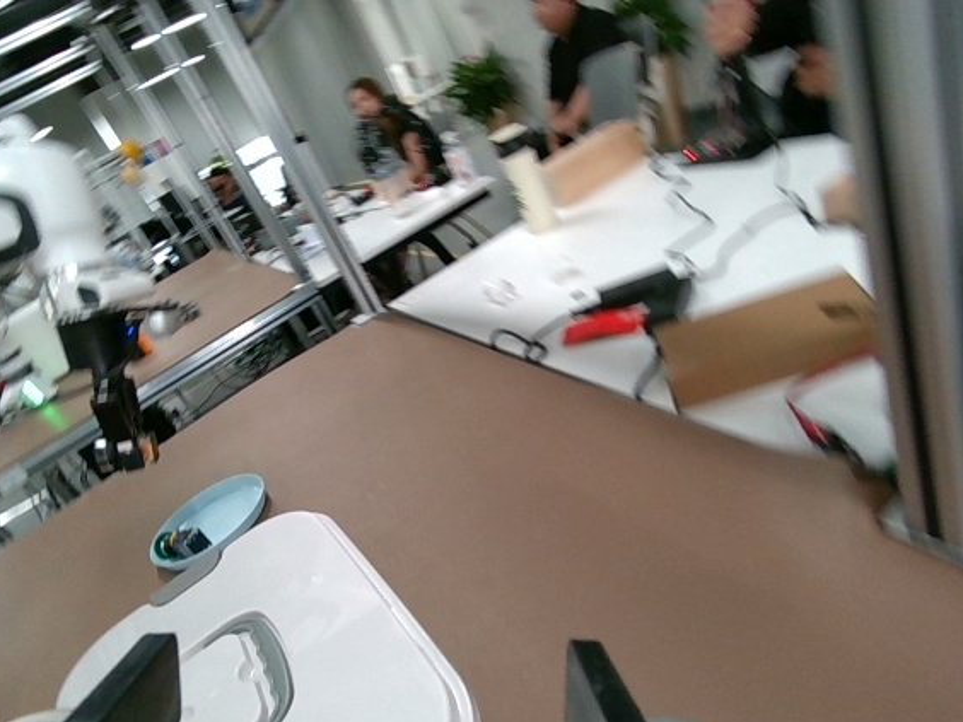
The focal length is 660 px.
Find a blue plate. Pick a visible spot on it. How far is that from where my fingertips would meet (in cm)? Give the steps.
Where the fingertips would meet: at (378, 652), depth ≈ 16.4 cm
Blue plate: at (209, 516), depth ≈ 98.3 cm
Ahead = object depth − fingertip depth = 98.3 − 16.4 = 81.9 cm
Right of the fingertips ≈ -30.7 cm
Down from the fingertips ≈ 9.5 cm
Total distance = √(ahead² + right² + down²) = √(81.9² + (-30.7)² + 9.5²) = 88.0 cm
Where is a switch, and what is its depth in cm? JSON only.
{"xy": [186, 543], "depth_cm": 90.0}
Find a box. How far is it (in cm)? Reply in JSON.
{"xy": [333, 717], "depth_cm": 34.7}
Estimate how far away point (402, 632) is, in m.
0.379
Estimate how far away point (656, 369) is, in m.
0.795
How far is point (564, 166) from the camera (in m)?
1.607
